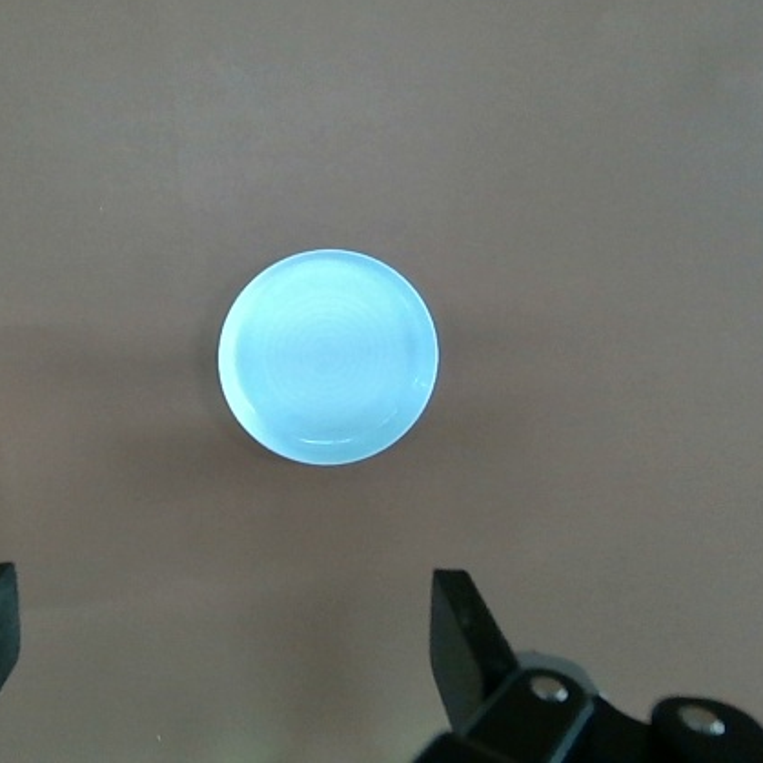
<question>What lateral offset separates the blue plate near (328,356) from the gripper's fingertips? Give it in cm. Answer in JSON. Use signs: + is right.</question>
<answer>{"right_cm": 5.9}</answer>
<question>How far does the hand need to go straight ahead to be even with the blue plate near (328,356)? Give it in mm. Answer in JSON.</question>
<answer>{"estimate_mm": 442}</answer>
